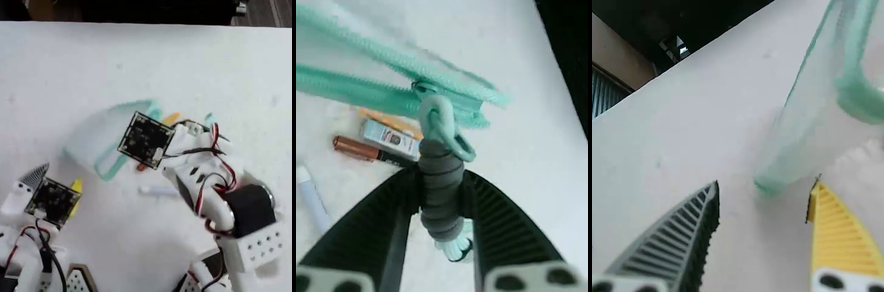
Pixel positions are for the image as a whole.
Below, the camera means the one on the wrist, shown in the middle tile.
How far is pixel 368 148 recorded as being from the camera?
30.7 cm

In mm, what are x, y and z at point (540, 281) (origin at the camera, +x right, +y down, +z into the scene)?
(24, 33, 76)

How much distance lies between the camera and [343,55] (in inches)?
12.64

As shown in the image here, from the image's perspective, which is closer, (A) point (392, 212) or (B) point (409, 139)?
(A) point (392, 212)

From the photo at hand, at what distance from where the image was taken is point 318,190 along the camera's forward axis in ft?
0.938

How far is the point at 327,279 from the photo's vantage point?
0.078 meters

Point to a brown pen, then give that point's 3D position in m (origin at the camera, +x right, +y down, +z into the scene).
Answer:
(366, 151), at (-0.071, 0.005, 0.304)

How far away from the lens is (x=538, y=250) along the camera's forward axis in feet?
0.293

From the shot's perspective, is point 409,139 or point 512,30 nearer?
point 409,139

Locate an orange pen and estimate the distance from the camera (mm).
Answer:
(389, 120), 332 mm

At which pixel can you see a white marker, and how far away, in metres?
[310, 196], 0.281 metres

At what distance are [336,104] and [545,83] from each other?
0.310 m

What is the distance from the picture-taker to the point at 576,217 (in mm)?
452

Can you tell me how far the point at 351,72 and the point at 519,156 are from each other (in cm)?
23.5

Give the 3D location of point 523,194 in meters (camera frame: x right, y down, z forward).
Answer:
(0.107, 0.063, 0.409)

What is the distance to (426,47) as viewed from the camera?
374mm

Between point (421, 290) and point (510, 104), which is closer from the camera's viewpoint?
point (421, 290)

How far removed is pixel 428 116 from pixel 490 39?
335 millimetres

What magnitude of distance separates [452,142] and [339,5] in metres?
0.270

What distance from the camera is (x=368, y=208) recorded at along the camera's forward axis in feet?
0.363

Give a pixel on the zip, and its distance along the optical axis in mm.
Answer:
[436, 100], 130 mm
